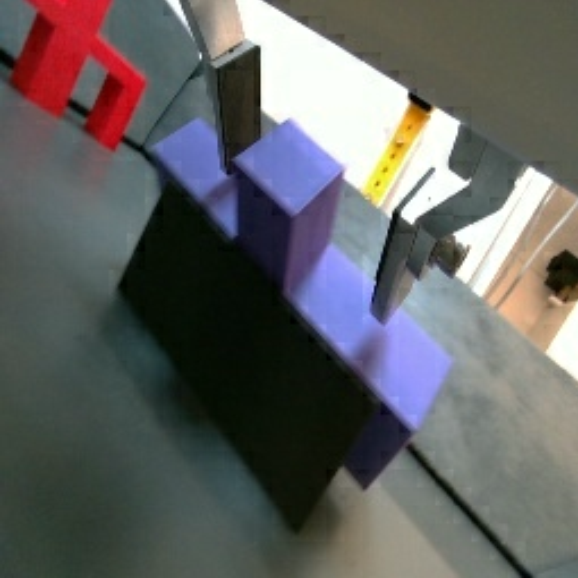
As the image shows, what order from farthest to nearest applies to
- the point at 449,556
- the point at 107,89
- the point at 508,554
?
the point at 107,89 > the point at 508,554 > the point at 449,556

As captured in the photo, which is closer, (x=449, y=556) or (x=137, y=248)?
(x=137, y=248)

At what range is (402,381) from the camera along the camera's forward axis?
0.134m

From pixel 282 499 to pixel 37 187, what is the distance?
0.582 ft

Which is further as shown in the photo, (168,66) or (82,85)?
(168,66)

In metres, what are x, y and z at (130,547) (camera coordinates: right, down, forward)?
(-0.038, 0.047, 0.084)

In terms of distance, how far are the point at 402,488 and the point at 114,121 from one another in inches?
14.49

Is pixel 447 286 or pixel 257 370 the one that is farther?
pixel 447 286

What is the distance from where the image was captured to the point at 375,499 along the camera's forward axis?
0.203 metres

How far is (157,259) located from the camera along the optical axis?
164 mm

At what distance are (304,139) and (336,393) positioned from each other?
0.242 feet

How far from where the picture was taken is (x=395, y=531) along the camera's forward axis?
0.191 m

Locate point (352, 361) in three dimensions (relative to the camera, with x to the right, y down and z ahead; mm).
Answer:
(24, 21, 135)

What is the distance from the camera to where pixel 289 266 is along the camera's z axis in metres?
0.136

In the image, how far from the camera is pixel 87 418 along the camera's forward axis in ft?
0.335

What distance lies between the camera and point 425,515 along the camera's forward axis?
241mm

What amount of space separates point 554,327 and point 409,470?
4.598 meters

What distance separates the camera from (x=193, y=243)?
6.20 inches

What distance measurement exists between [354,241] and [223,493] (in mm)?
364

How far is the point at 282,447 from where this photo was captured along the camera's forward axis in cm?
13.7

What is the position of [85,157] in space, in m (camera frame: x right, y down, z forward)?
(-0.170, -0.082, 0.291)

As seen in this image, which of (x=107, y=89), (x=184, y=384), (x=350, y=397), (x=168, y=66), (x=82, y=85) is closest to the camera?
(x=350, y=397)

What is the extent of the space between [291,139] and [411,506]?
0.197m
